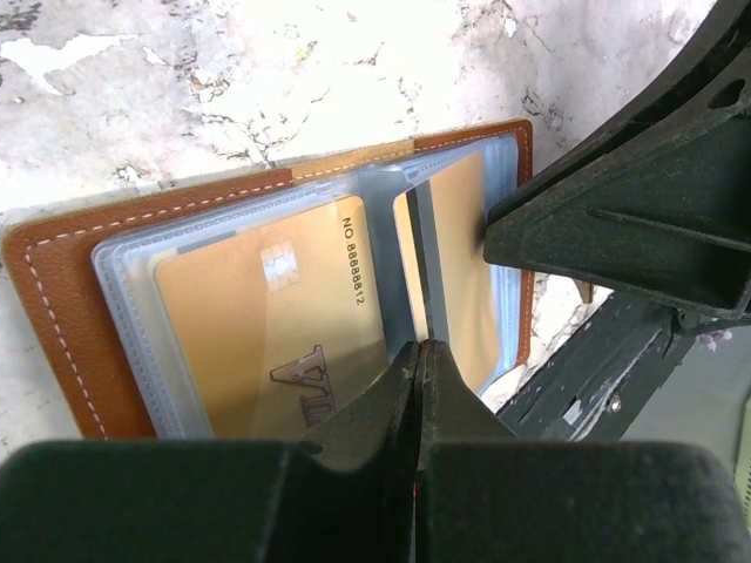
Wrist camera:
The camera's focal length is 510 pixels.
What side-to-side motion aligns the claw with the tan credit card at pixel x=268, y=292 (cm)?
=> 3 centimetres left.
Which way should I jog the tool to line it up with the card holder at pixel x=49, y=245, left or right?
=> Left.
